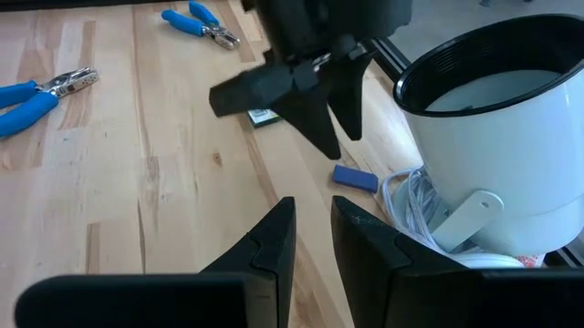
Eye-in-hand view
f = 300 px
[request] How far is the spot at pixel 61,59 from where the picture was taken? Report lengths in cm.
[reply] 40.6 cm.
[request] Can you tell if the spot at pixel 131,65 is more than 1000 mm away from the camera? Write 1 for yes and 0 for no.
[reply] 0
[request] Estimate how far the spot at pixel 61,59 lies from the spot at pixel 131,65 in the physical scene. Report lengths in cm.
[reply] 9.4 cm.
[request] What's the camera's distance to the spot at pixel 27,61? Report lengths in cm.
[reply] 39.6 cm.
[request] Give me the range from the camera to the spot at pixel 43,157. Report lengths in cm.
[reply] 31.0 cm.
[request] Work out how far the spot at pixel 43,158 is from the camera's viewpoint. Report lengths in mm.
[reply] 309 mm.
